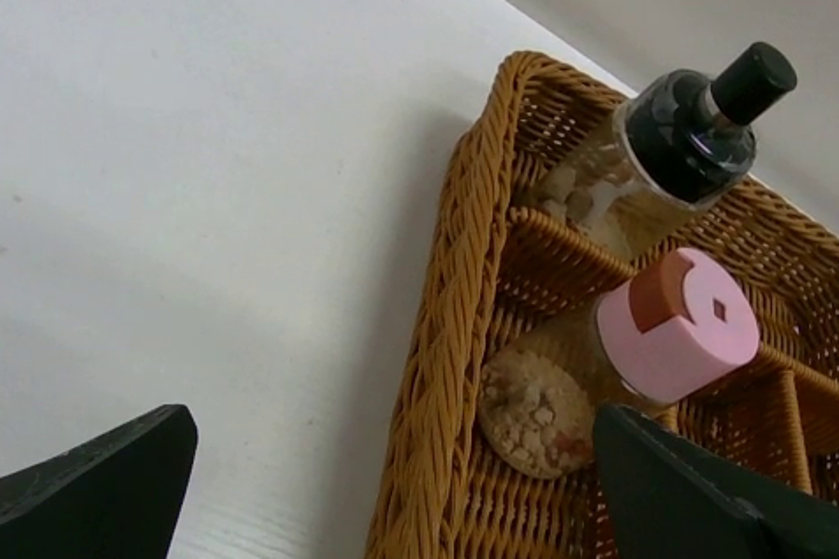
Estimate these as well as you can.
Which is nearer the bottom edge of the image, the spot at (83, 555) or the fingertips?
The spot at (83, 555) is nearer the bottom of the image than the fingertips.
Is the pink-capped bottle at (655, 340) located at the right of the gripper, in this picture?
Yes
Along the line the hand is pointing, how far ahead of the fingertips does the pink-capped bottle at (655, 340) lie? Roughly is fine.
It's 7cm.
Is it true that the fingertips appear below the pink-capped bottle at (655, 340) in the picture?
Yes.
